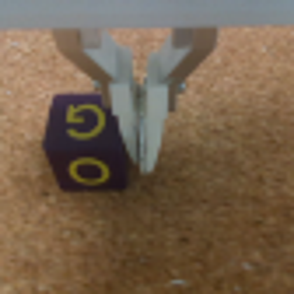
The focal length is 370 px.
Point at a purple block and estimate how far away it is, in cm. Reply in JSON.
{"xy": [85, 148], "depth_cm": 15.6}
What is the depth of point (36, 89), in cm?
23.0
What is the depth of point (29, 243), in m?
0.171
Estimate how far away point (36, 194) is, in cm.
18.6
